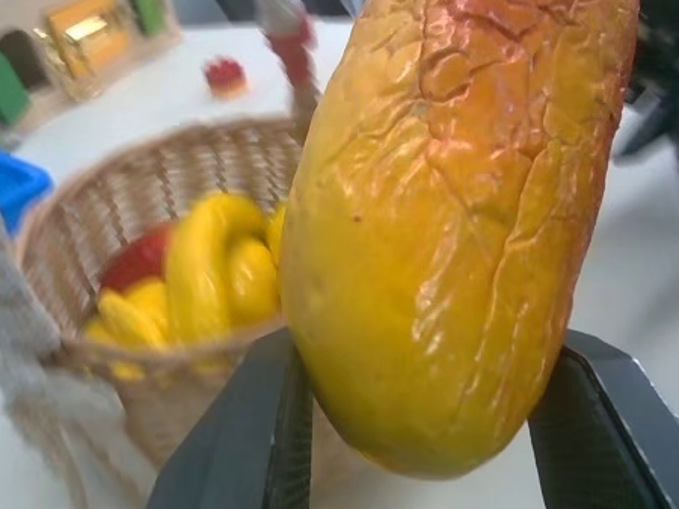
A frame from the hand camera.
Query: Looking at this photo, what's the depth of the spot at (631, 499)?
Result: That's 6.0 cm.
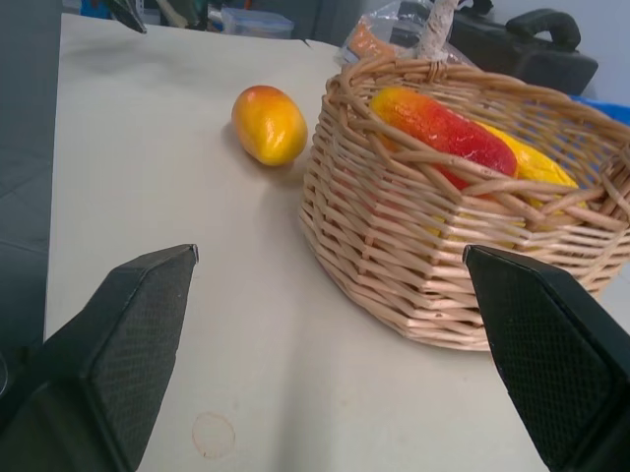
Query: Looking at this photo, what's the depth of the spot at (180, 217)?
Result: That's 26.7 cm.
